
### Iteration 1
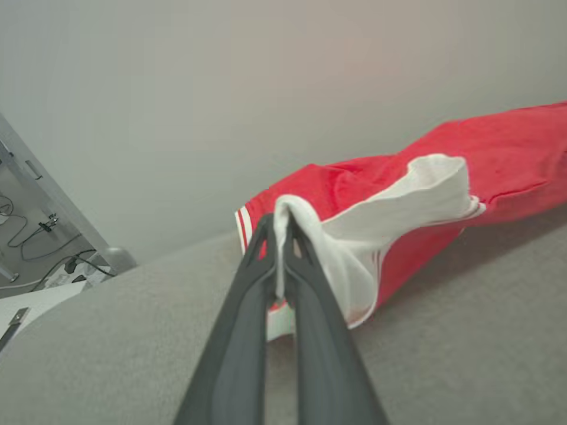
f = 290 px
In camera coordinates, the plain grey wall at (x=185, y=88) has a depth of 41.7 centimetres.
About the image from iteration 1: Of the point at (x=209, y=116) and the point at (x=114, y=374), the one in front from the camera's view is the point at (x=114, y=374).
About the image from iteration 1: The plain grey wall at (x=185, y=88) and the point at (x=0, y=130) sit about 28.9 centimetres from each other.

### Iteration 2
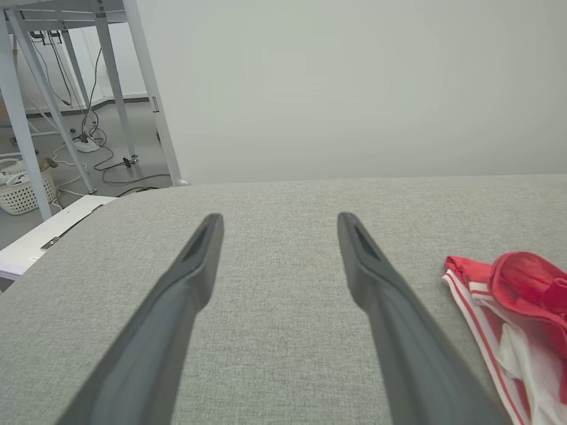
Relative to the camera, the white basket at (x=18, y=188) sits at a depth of 109.9 centimetres.
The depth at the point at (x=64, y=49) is 199.5 centimetres.
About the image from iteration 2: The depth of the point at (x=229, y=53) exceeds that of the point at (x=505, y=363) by 36.3 centimetres.

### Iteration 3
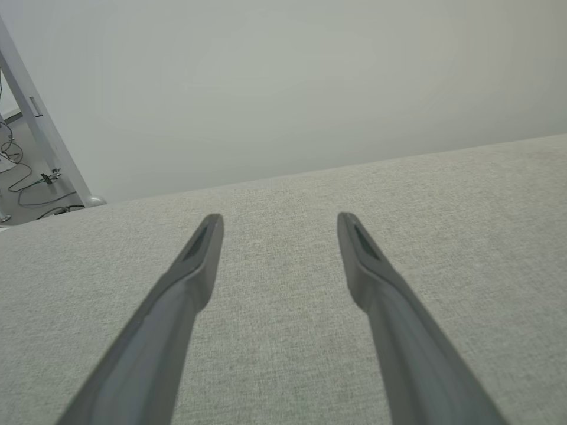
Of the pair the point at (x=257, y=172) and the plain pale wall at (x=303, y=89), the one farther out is the point at (x=257, y=172).
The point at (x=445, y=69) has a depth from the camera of 49.6 centimetres.
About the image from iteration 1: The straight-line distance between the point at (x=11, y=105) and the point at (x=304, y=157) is 46.1 centimetres.
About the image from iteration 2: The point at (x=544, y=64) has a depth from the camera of 52.2 centimetres.

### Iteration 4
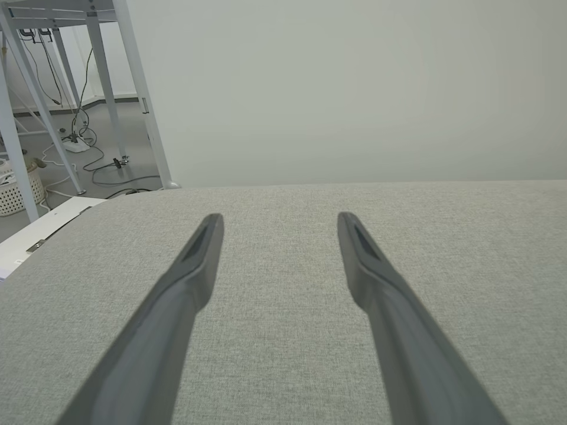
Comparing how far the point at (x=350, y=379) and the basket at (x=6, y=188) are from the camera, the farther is the basket at (x=6, y=188).
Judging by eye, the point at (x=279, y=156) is 67.0 centimetres from the camera.
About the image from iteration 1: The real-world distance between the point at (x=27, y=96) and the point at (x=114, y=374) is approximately 40.5 centimetres.
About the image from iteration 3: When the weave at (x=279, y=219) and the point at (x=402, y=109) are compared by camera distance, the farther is the point at (x=402, y=109).
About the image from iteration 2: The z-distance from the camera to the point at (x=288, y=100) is 60.5 centimetres.
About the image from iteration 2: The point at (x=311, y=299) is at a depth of 25.4 centimetres.
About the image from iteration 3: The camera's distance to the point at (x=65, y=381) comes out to 16.0 centimetres.
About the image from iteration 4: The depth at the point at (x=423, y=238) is 31.7 centimetres.
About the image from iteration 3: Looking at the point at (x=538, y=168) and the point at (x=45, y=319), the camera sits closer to the point at (x=45, y=319).
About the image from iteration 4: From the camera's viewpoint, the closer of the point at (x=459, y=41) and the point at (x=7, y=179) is the point at (x=459, y=41).
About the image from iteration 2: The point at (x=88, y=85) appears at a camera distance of 231.9 centimetres.
